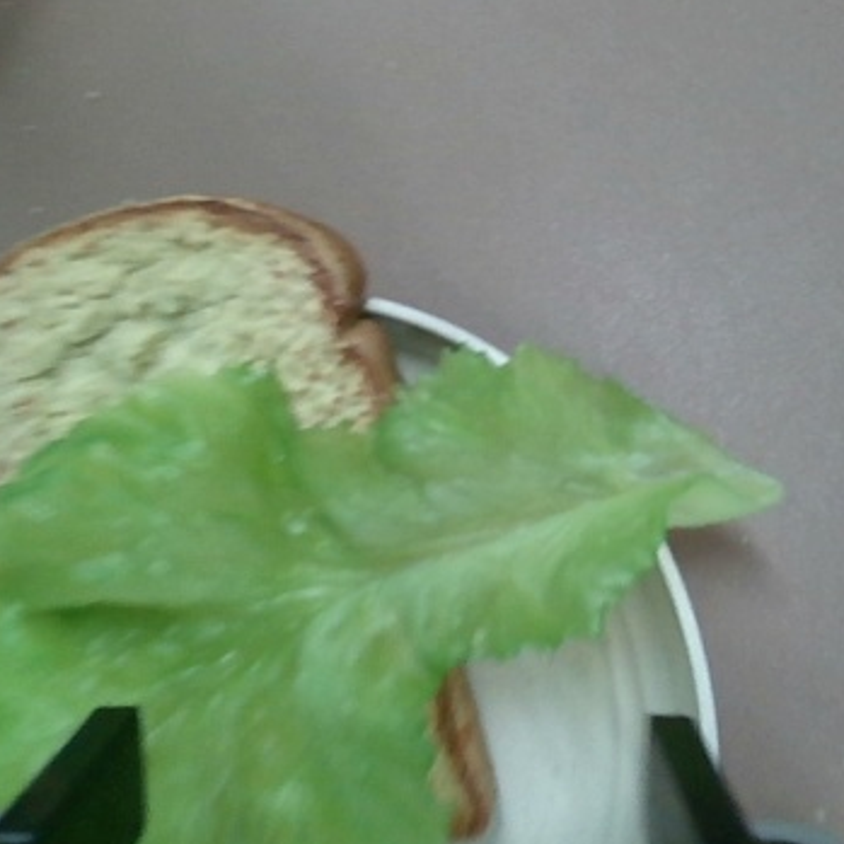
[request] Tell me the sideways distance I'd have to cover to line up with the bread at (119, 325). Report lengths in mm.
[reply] left 62 mm
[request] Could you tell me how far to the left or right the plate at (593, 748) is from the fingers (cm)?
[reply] right 3.8 cm
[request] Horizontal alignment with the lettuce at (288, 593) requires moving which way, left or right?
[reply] left
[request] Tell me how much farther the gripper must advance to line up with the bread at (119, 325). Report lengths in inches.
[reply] ~1.8 in
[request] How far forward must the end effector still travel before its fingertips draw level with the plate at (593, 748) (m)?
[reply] ~0.028 m
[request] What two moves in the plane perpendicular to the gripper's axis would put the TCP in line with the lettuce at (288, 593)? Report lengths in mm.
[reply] left 21 mm; up 23 mm
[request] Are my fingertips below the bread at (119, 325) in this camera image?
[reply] yes
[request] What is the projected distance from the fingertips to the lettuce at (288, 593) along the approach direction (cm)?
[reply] ~1.3 cm
